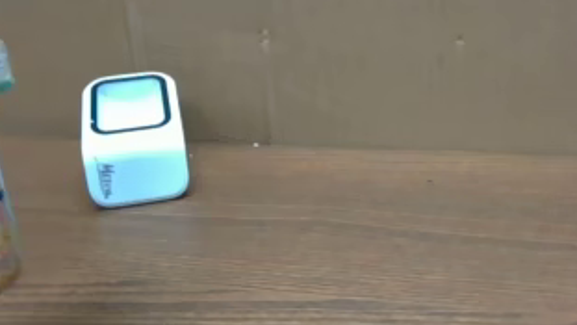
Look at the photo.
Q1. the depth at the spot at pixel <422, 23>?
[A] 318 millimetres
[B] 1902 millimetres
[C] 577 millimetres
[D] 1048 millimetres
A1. C

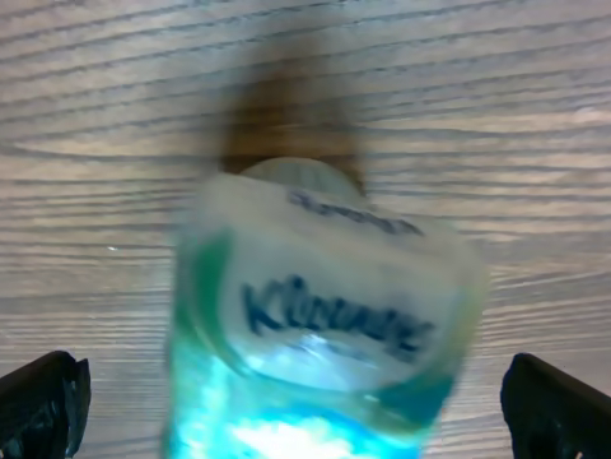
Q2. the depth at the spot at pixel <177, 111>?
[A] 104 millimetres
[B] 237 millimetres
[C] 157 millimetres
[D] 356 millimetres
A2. C

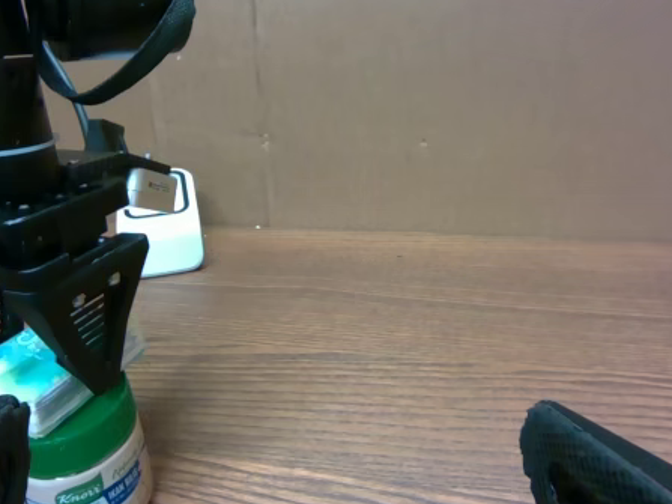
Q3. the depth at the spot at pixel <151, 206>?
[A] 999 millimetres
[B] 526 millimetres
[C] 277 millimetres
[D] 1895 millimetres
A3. C

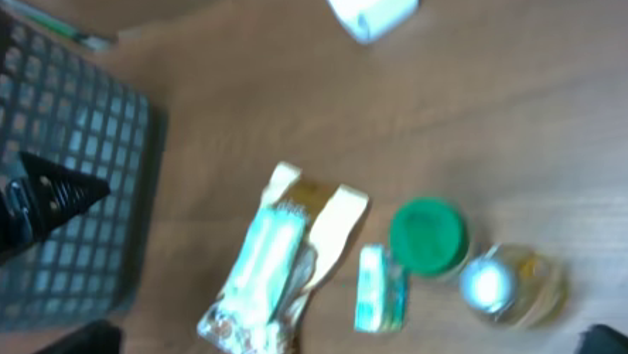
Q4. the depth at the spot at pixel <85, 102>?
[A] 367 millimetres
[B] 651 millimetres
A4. B

